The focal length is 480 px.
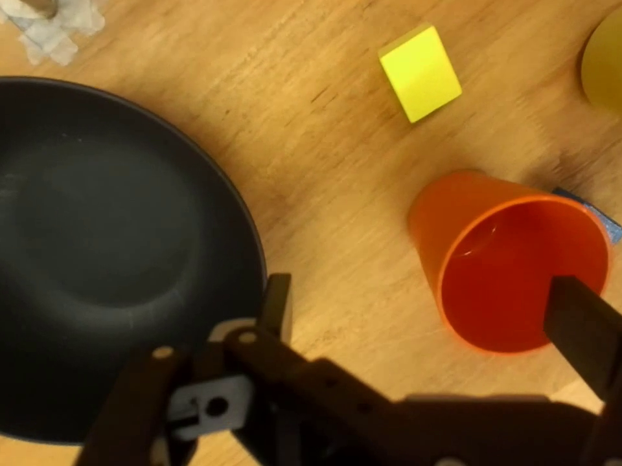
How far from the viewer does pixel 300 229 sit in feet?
0.894

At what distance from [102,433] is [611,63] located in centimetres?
25.0

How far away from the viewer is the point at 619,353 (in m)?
0.120

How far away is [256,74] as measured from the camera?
9.44 inches

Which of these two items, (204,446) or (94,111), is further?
(204,446)

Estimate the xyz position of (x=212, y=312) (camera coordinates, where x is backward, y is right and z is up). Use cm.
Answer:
(-25.9, -5.3, -4.3)

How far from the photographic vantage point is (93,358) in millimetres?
268

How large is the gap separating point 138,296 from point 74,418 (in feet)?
0.227

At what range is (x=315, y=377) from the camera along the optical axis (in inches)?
3.65

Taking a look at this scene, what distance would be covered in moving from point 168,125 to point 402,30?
13.0 cm

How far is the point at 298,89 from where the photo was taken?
9.60 inches

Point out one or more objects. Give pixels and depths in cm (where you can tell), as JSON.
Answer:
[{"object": "wide black bowl", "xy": [87, 246], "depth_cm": 26.4}, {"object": "blue block", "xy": [608, 227]}]

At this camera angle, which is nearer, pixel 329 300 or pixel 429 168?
pixel 429 168

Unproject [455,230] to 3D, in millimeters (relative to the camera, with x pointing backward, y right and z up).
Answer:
(-194, 59, 1)

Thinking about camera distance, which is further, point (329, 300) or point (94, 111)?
point (329, 300)

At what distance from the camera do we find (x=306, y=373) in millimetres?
94

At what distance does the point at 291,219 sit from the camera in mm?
270

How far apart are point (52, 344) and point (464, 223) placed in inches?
8.83
